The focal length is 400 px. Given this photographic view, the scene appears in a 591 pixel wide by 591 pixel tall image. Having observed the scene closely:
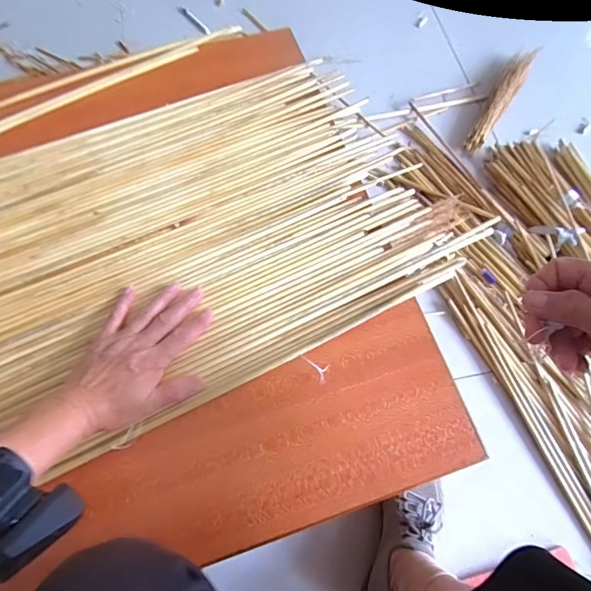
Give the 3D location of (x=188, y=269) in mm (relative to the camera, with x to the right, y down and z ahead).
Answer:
(-133, -32, 503)

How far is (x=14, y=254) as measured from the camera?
50.6 cm

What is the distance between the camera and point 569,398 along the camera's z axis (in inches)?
27.02

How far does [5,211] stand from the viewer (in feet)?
1.734

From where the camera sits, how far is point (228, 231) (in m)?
0.523

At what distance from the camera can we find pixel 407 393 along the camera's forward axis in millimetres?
454

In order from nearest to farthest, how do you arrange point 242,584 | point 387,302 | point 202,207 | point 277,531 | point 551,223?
point 277,531
point 387,302
point 202,207
point 242,584
point 551,223

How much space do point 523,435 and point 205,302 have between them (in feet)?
1.940

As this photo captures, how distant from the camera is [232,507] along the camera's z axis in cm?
41.2

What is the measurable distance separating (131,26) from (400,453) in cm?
115.6

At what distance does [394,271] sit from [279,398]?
8.18 inches

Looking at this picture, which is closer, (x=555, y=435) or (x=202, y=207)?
(x=202, y=207)

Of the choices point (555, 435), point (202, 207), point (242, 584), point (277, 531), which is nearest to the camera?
point (277, 531)

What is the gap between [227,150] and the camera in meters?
0.570

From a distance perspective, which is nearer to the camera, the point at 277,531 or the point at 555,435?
the point at 277,531

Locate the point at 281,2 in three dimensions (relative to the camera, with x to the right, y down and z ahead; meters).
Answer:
(-0.038, -0.802, 1.102)

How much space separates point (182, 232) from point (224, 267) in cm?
7.4

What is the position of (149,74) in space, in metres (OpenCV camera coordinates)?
(-0.230, -0.349, 0.633)

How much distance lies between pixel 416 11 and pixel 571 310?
1.048 m

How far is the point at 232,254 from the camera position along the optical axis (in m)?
0.513

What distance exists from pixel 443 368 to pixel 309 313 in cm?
16.8

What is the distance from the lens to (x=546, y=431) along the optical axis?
681mm
